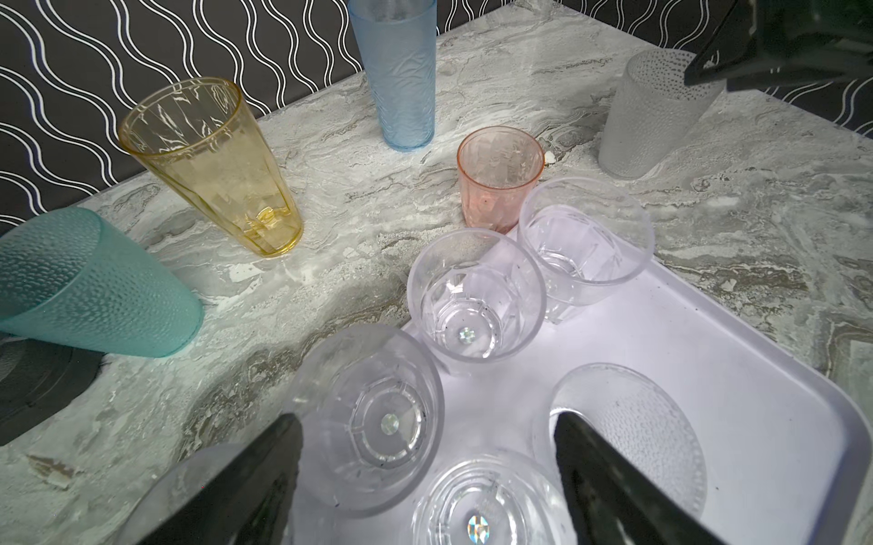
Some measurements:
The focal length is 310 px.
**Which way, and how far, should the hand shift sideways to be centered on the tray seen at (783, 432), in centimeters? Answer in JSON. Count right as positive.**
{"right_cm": 24.6}

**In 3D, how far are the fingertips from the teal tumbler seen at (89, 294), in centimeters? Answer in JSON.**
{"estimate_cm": 23.5}

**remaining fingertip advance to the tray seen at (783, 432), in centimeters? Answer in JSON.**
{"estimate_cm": 7.5}

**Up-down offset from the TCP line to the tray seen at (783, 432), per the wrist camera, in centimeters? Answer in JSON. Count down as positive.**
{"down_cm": 11.0}

